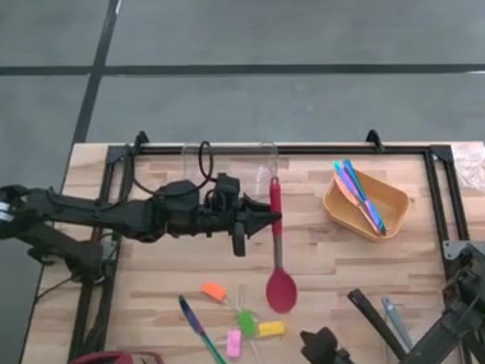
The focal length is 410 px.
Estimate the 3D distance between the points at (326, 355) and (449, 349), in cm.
19.5
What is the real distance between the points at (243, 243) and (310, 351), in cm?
21.2
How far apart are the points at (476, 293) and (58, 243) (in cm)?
78.4
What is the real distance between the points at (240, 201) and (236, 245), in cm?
12.8
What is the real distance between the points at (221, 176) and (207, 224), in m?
0.092
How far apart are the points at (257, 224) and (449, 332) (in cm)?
37.2
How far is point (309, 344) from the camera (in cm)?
67.8
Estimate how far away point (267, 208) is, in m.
0.795
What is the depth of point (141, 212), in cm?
74.4
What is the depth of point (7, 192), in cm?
70.2
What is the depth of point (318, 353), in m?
0.667
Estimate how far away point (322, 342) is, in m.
0.671
